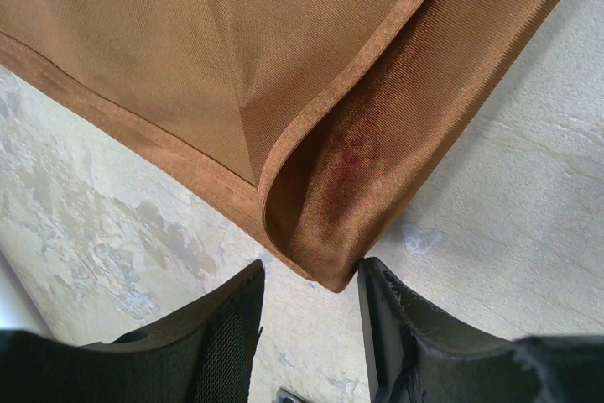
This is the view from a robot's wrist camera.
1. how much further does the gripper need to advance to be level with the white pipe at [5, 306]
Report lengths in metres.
0.052m.
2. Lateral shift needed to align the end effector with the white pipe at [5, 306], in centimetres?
Left: 25.9cm.
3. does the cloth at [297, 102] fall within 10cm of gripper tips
Yes.
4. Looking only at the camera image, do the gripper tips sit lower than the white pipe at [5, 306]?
No.
